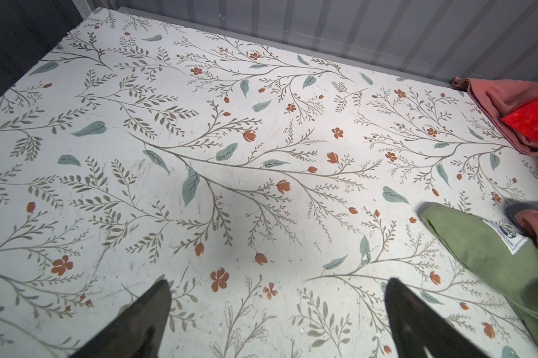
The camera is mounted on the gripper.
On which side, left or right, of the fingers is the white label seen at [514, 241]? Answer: That's right.
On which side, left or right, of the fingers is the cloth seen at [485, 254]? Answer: That's right.
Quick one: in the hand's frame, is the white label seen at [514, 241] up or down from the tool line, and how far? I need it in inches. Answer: Go 3.0 in down.
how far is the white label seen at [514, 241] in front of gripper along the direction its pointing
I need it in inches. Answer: That'd be 4.1 in.
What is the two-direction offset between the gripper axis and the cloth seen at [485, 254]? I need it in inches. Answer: Go 8.3 in right and 3.2 in down.
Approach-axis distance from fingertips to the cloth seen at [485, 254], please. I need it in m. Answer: That'd be 0.092 m.
